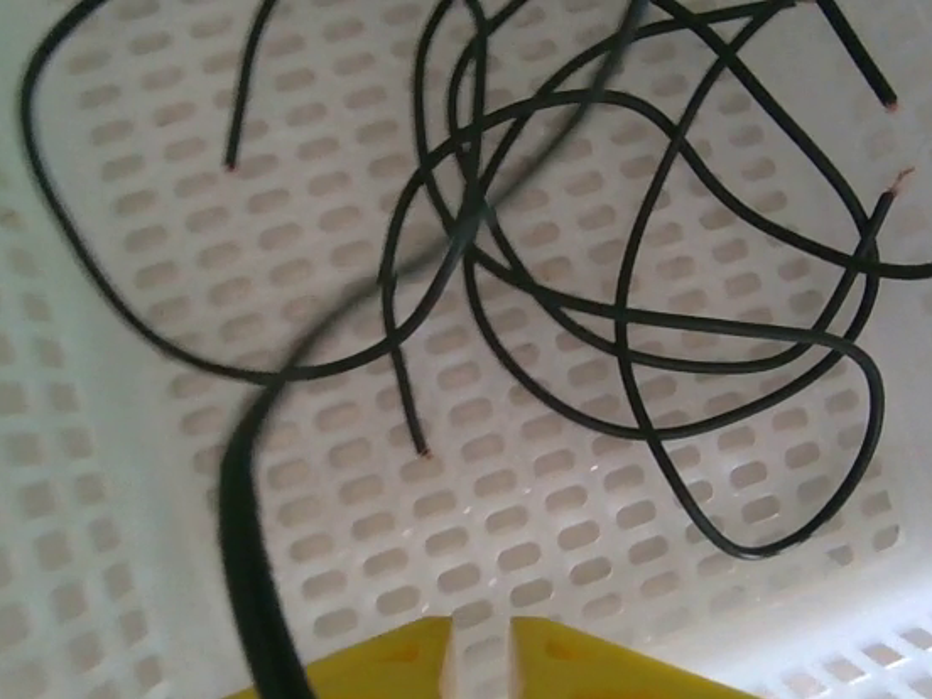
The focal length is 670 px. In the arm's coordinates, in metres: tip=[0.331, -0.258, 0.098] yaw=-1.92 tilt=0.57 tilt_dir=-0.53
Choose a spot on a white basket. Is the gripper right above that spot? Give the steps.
White basket: at (81, 628)
Spot straight below the gripper: (449, 577)
Offset right in the image ≈ -0.073 m
Offset up in the image ≈ -0.004 m
Image right, in the arm's axes = (cos(yaw), sin(yaw)) = (cos(-1.92), sin(-1.92)) = (-0.342, -0.940)
Image up, in the arm's axes = (-sin(yaw), cos(yaw)) = (0.940, -0.342)
Move = offset right × image right + offset up × image up = -0.073 × (-0.342, -0.940) + (-0.004) × (0.940, -0.342) = (0.021, 0.070) m
Goal = tip + move = (0.331, -0.258) + (0.021, 0.070) = (0.352, -0.188) m
Distance to move = √(0.021² + 0.070²) = 0.073 m
Lined up (within 0.02 m)? 0.073 ≥ 0.02, so no
